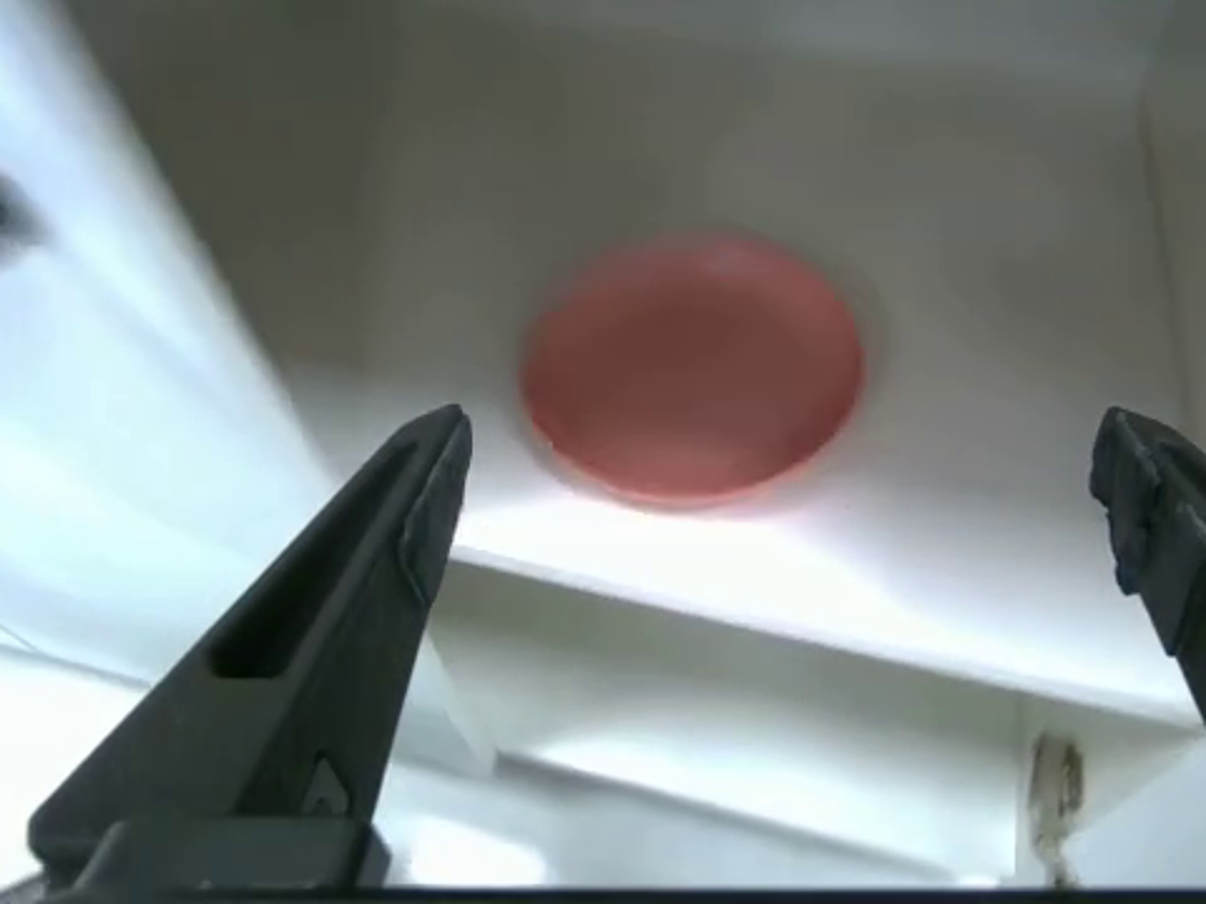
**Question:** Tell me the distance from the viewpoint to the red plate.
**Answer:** 0.407 m

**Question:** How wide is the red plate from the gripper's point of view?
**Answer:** 0.169 m

